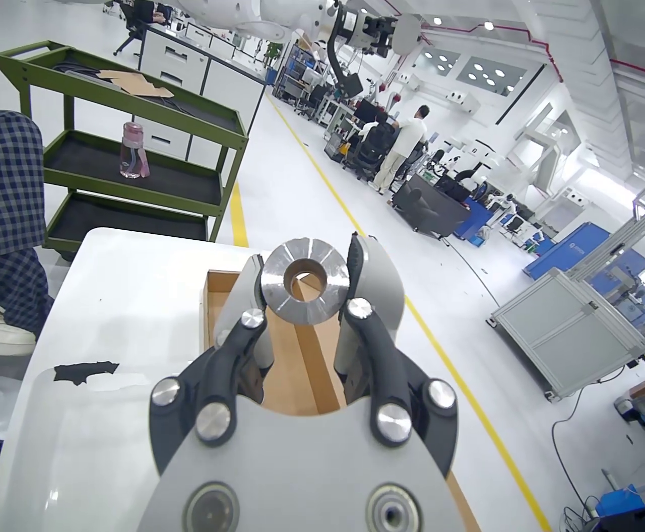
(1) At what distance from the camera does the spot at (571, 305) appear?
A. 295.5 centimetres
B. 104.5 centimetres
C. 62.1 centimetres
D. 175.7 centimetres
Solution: D
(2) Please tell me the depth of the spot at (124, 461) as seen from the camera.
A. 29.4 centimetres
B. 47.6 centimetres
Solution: A
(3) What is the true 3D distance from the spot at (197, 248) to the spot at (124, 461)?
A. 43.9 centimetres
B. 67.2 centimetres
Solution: A
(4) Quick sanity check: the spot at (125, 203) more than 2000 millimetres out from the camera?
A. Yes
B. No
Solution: B
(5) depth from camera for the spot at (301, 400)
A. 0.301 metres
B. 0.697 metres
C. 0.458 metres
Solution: C
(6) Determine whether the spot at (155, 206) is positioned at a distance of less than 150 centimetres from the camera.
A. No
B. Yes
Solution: B
